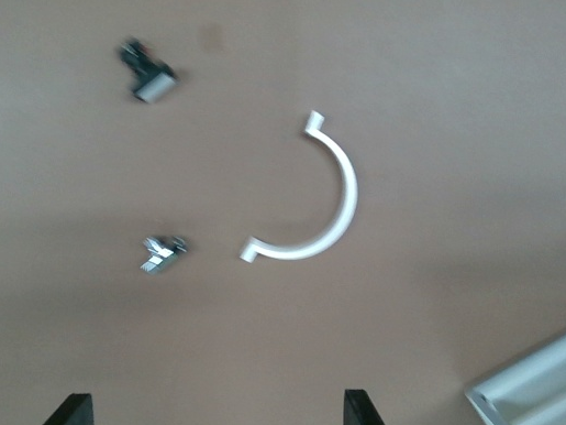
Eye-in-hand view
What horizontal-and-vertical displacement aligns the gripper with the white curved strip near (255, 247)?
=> Right 2.0 cm, up 2.3 cm
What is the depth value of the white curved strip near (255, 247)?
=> 52.1 cm
